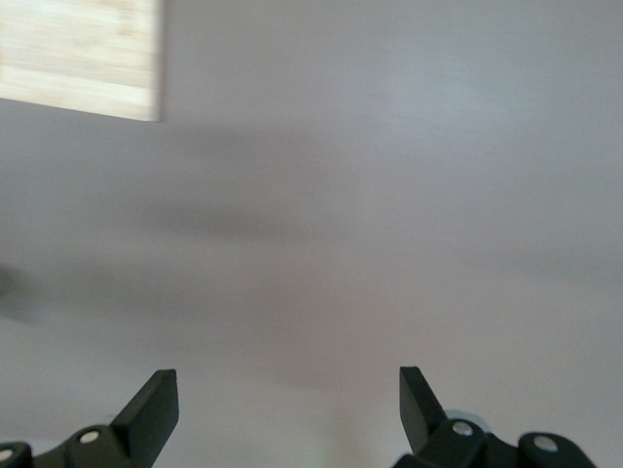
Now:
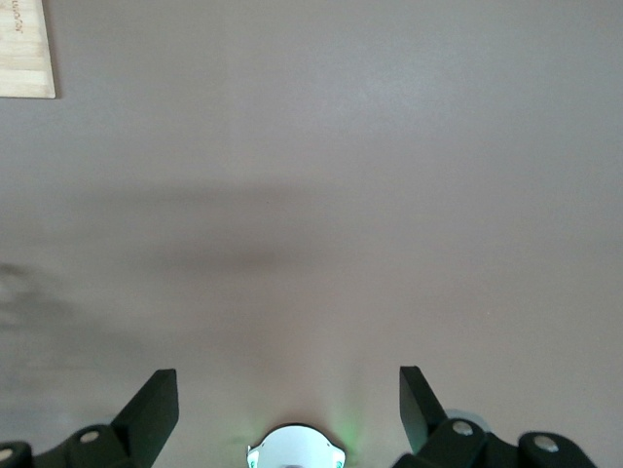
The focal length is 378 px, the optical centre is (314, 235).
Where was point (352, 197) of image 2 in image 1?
[497, 288]
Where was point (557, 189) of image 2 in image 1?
out of view
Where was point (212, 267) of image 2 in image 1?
[310, 343]
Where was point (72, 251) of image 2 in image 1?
[143, 303]
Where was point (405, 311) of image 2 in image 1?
[524, 417]
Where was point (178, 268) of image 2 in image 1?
[269, 339]
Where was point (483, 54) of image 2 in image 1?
out of view
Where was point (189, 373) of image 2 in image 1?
[257, 450]
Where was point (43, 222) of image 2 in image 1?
[113, 266]
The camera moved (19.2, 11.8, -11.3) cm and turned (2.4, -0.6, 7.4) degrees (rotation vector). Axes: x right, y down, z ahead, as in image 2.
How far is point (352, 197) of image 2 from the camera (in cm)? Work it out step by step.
In image 1: (497, 288)
Lens distortion: small
Without the rotation = (497, 288) rotated by (-2.4, 0.6, -7.4) degrees = (509, 280)
Shift in x = 509 - 352 = 157 px
Pixels from centre = 509 - 314 = 195 px
Depth = (focal length * move right - pixels from centre * move ahead) / shift = (378 * 19.2 - 195 * (-11.3)) / 157 = (7257.6 - (-2203.5)) / 157 = 9461.1 / 157 = 60.3 cm
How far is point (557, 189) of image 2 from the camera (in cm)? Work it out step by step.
In image 1: out of view, so can't triangulate
Depth by eye ~ 58.9 cm
